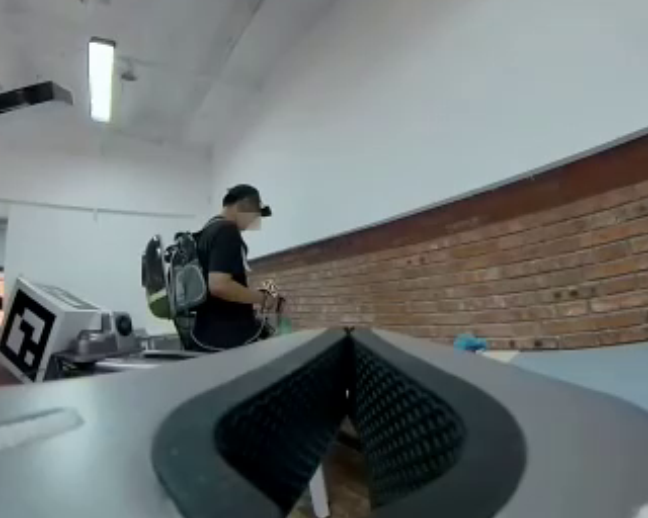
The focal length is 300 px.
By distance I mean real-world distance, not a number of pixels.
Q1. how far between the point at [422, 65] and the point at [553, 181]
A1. approximately 75.9 cm

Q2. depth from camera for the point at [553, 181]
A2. approximately 87.6 cm

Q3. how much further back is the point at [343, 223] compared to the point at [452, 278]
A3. approximately 42.6 cm

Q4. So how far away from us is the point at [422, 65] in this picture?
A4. approximately 115.3 cm

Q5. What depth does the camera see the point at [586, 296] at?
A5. approximately 82.3 cm

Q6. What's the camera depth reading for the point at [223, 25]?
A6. approximately 199.2 cm

